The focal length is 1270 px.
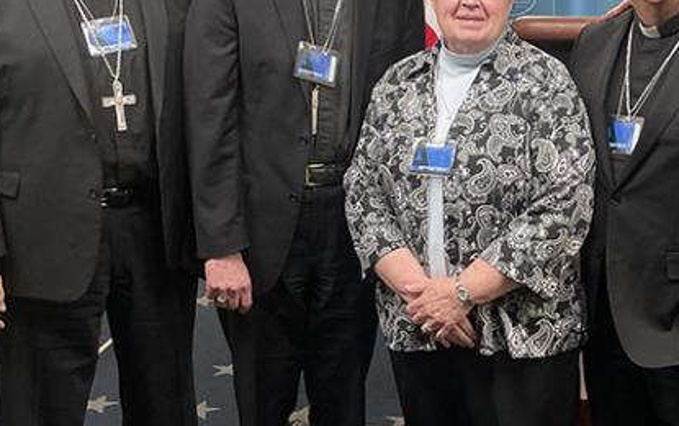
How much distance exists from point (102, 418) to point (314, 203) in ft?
4.78

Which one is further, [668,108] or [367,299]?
[367,299]

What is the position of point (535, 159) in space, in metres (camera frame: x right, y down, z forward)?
(0.37, -0.10, 2.36)

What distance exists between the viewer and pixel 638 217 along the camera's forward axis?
7.67 ft

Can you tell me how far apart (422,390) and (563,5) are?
11.9ft

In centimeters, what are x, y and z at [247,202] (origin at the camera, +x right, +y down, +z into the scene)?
(-19, -2, 269)

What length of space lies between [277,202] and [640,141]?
0.78 meters

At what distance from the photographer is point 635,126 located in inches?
92.2

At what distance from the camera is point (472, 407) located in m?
2.55

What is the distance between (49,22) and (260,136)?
49 cm

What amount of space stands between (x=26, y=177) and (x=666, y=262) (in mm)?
1311

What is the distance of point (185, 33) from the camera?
2702 millimetres

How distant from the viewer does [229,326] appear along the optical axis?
282cm

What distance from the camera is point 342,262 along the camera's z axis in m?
2.72

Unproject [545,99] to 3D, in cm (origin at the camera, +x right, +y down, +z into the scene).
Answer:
(39, -22, 237)

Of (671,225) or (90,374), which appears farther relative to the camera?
(90,374)

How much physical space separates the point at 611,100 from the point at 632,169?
0.16 metres

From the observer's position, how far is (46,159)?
268cm

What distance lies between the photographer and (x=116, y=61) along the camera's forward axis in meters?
2.71

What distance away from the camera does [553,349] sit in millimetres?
2423
